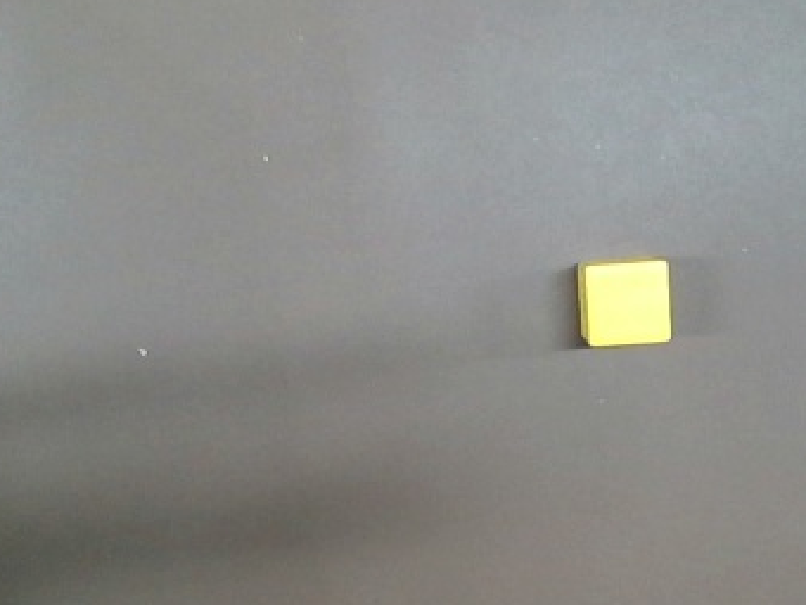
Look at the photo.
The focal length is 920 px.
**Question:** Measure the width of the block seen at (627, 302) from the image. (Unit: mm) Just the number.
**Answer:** 58

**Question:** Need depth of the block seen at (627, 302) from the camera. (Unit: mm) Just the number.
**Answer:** 557

